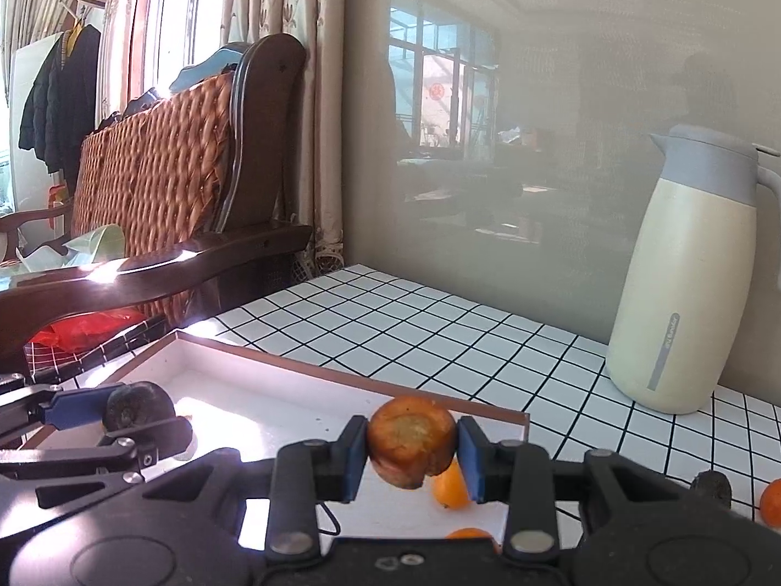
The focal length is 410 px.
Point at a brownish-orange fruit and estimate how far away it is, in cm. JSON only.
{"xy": [413, 442], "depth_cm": 12.0}
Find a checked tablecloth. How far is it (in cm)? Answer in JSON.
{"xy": [424, 329], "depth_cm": 48.4}
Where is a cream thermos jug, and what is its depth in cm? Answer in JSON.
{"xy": [693, 285], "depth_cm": 29.5}
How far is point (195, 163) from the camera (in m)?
0.589
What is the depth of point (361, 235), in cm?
69.9
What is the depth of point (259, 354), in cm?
32.9
